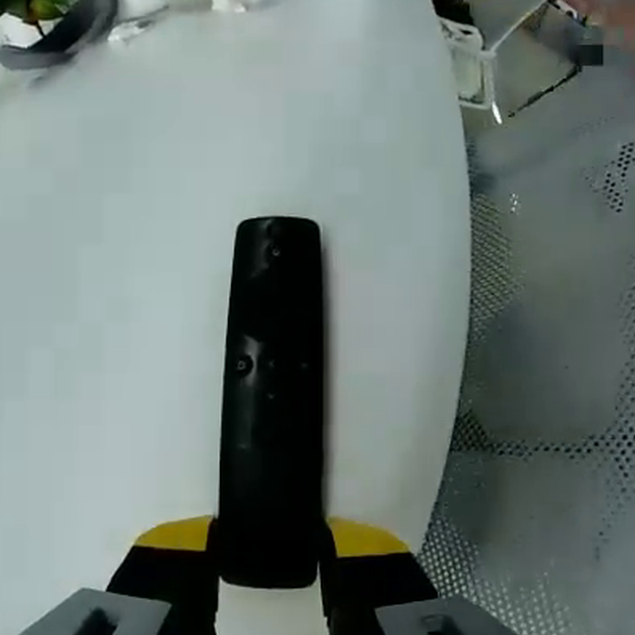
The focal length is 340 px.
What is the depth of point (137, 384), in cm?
14.1
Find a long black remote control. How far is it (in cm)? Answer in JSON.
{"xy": [270, 523], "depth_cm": 10.3}
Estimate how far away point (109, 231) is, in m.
0.163
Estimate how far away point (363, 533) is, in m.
0.089
